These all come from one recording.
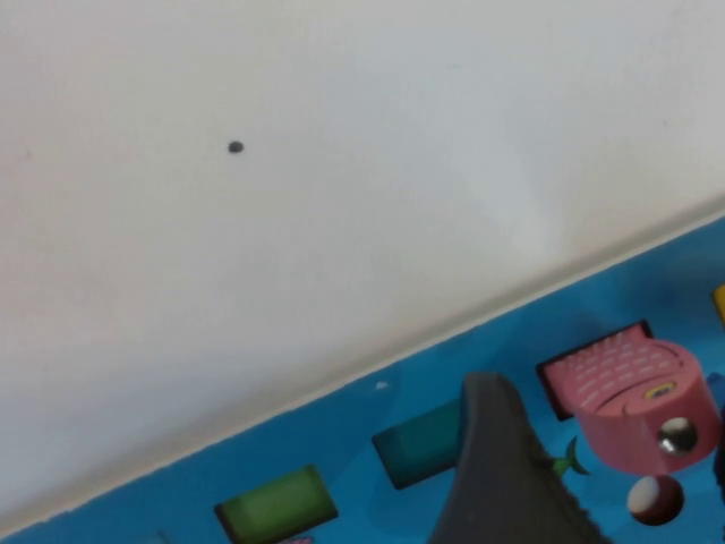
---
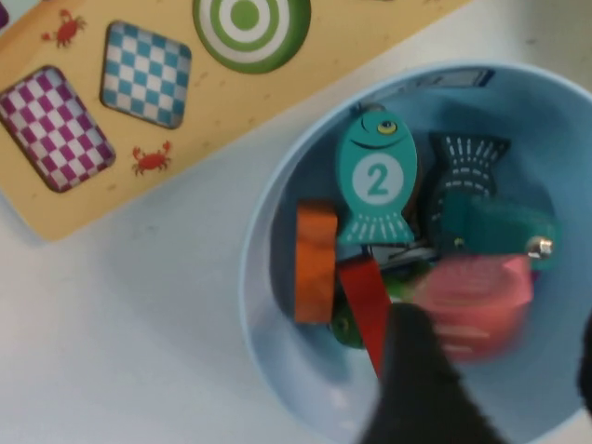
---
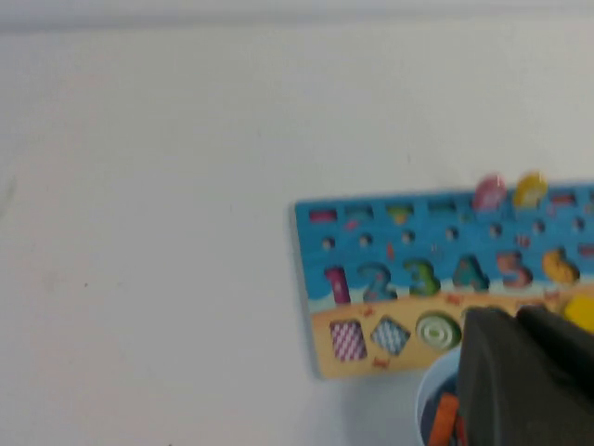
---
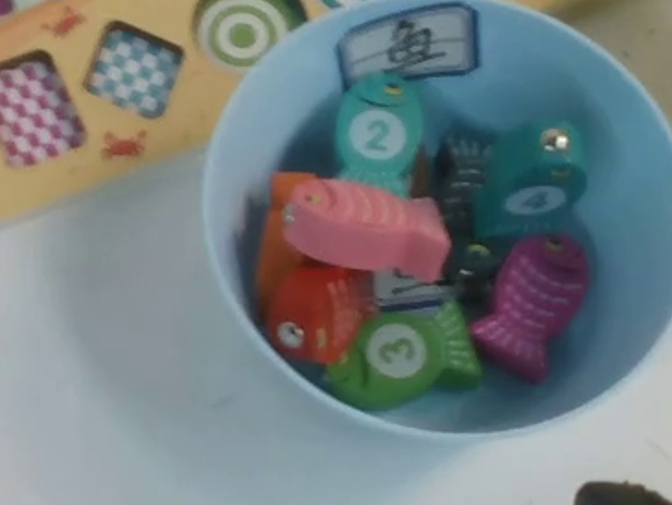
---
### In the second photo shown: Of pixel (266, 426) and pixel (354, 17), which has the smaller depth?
Measured from the camera, the closer of pixel (266, 426) and pixel (354, 17) is pixel (354, 17).

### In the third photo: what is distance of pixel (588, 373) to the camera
The range from the camera to pixel (588, 373) is 8.9 cm.

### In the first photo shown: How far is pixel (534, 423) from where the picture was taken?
Looking through the camera, pixel (534, 423) is about 14.7 cm away.

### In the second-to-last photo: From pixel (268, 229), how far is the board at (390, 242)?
distance from pixel (268, 229) to the board at (390, 242) is roughly 10.3 cm

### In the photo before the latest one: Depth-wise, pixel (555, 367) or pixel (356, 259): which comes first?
Pixel (555, 367) and pixel (356, 259) differ in depth, and the closer of them is pixel (555, 367).

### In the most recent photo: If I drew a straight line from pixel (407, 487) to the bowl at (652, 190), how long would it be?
Between pixel (407, 487) and the bowl at (652, 190), the distance is 9.7 cm.

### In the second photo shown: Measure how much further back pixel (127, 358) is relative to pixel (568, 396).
The camera's distance to pixel (127, 358) is greater than its distance to pixel (568, 396) by 2.6 cm.

